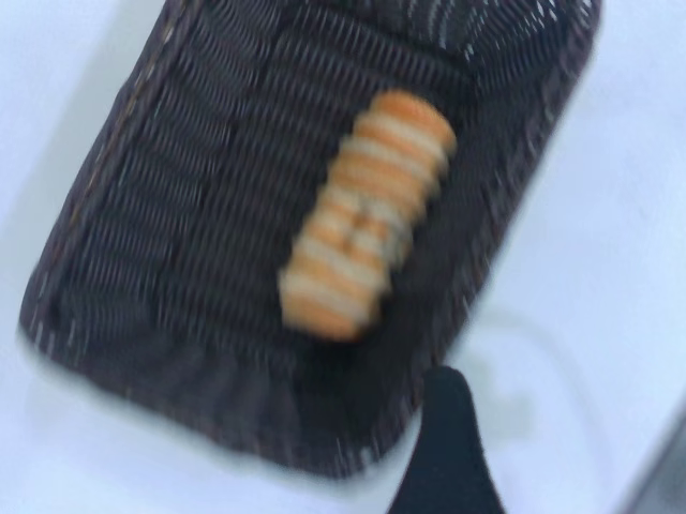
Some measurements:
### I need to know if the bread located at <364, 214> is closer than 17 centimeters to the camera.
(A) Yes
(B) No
B

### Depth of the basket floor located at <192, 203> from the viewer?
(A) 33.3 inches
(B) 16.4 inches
B

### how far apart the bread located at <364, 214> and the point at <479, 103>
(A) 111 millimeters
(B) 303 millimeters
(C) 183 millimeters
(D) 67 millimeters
A

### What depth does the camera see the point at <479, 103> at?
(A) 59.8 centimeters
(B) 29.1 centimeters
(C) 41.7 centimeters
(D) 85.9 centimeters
C

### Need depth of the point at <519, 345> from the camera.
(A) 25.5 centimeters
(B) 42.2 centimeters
B

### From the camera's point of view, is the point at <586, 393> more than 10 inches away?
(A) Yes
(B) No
A

